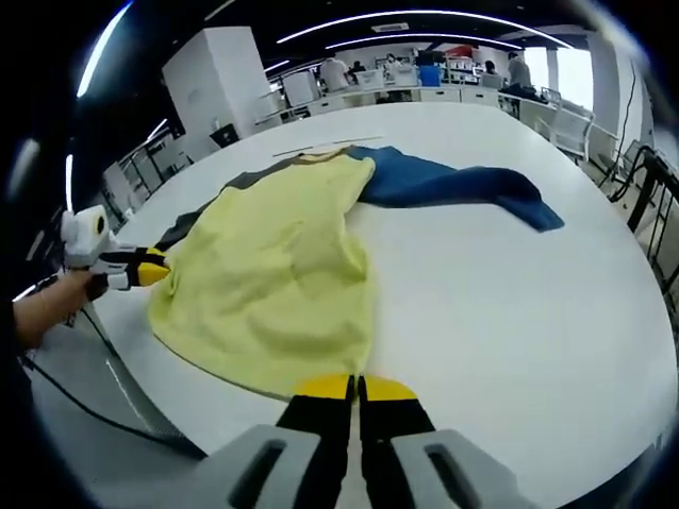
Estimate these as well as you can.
<question>Pick the nearer of point (323, 139) and point (219, 290).</question>
<answer>point (219, 290)</answer>
<question>Give me the depth of point (276, 291). In cm, please. Digits only.</question>
<answer>18.9</answer>
<question>in the picture how much farther away point (228, 143) is than point (343, 401)
In cm, please. Digits only.</question>
<answer>223.6</answer>
<question>Estimate depth: point (248, 132). In cm, please. Digits only.</question>
<answer>246.9</answer>
